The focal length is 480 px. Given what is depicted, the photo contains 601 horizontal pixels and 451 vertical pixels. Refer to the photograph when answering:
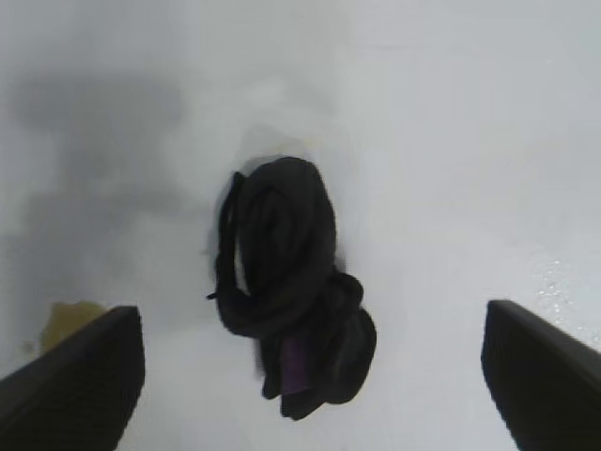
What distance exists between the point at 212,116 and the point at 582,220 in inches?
7.36

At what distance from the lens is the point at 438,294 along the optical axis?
0.761ft

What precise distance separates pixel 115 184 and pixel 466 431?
209 millimetres

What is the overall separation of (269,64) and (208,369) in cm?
15.6

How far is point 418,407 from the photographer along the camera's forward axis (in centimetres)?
22.9

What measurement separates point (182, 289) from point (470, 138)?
161mm

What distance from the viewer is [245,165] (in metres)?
0.245

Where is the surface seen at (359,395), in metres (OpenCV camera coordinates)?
(0.027, 0.086, 0.231)

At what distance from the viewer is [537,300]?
0.228 m

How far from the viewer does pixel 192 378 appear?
0.779 feet

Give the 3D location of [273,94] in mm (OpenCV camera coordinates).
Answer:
(-15, -62, 247)

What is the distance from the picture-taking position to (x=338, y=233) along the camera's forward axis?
23.8 centimetres

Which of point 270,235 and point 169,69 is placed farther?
point 169,69

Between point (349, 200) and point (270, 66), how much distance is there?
3.17 inches

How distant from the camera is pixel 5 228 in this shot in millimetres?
252

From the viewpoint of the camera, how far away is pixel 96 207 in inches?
9.81

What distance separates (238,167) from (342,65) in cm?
7.4

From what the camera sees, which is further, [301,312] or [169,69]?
[169,69]

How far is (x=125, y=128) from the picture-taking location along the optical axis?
0.252 metres

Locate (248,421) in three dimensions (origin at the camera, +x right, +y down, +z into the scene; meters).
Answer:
(-0.027, 0.100, 0.234)
